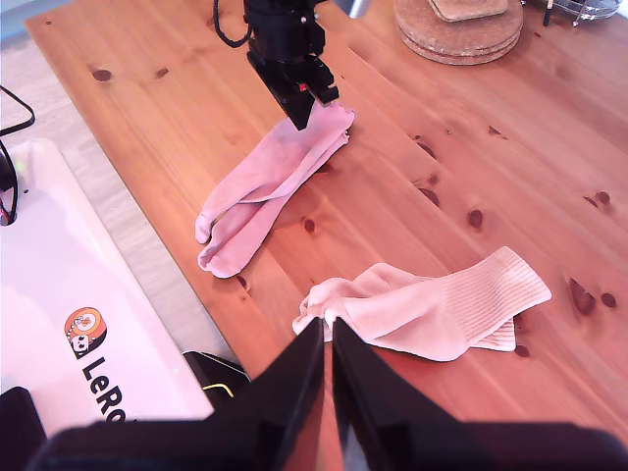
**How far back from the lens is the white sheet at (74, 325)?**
about 420 mm

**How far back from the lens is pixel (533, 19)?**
about 672 mm

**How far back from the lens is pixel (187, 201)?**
about 513 mm

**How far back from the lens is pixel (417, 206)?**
about 503 mm

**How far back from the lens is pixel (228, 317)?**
about 440 mm

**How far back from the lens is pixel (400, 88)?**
about 601 mm

